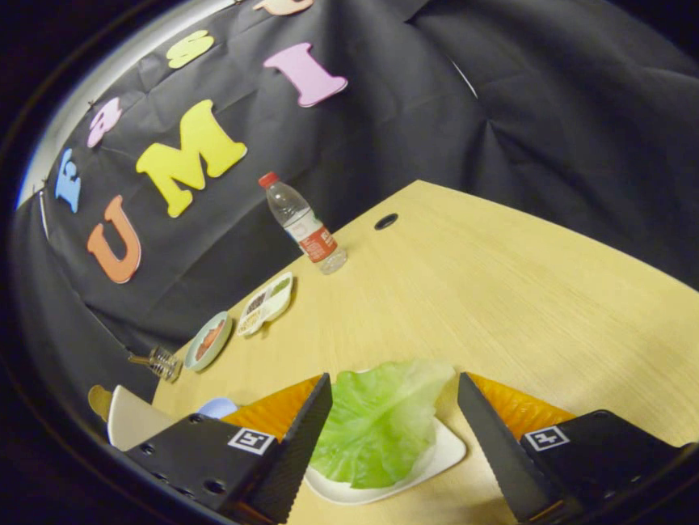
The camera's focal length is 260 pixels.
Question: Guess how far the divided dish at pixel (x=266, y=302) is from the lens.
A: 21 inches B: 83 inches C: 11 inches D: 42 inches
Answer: A

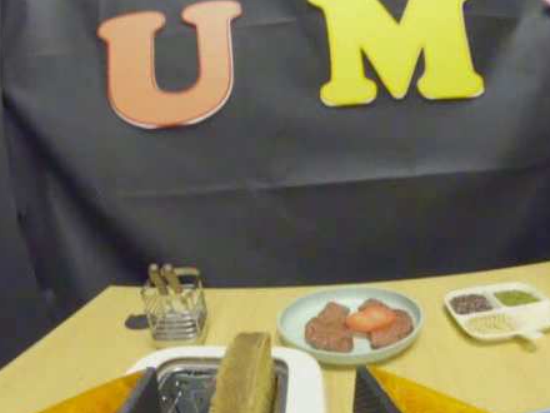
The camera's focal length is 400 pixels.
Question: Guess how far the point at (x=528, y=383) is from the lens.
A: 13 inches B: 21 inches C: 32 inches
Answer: A

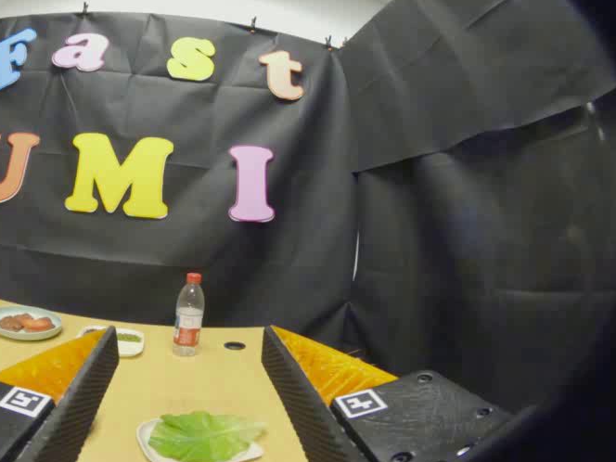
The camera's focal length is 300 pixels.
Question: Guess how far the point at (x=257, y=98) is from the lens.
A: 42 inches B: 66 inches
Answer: A

